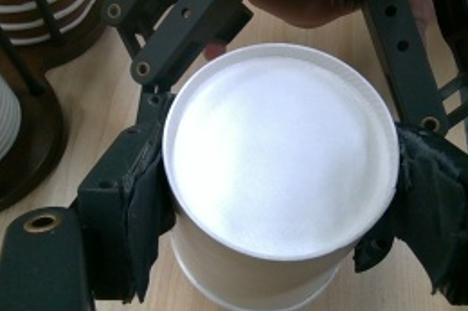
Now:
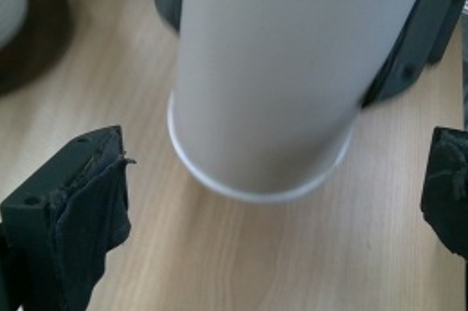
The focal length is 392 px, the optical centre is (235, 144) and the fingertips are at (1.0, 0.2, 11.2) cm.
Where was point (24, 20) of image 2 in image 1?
[19, 129]
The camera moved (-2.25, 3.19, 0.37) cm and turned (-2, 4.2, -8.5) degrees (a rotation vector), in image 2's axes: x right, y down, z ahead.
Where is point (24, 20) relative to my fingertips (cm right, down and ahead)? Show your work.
In image 1: (19, 129)
Lens distortion: small
Corrected for the turn = (19, 129) rotated by (2, -4.2, 8.5) degrees = (-15, 79)
Disparity in y = 79 - 20 = 59 px
Pixels from centre = 79 - 144 = -65 px
Depth = (focal length * move down - pixels from centre * move ahead) / disparity = (392 * 3.19 - (-65) * 0.37) / 59 = (1250.48 - (-24.05)) / 59 = 1274.53 / 59 = 21.6 cm
Right of the camera = (x - centre x) * depth / focal length = (24 - 235) * 21.6 / 392 = -11.6 cm
Down from the camera = (y - centre y) * depth / focal length = (20 - 144) * 21.6 / 392 = -6.8 cm
From the fingertips = (right, down, depth) - fingertips = (-11.6, -6.8, 21.6) - (1.0, 0.2, 11.2) = (-12.6, -7.0, 10.4) cm
If I closed now, would that point be between the fingertips? no
